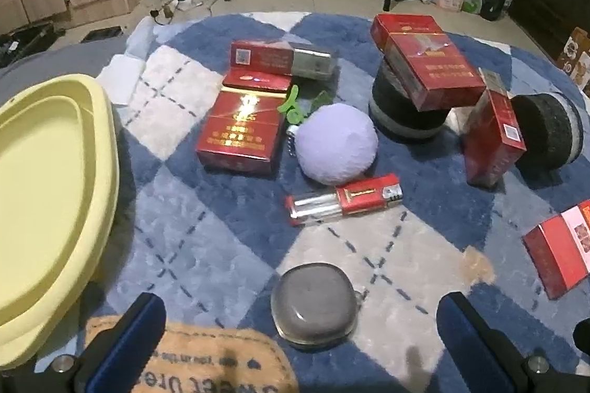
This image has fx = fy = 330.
Given the grey tin and the quilted rug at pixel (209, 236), the farther one from the lens is the quilted rug.
From the image, the width of the grey tin is estimated at 5 cm.
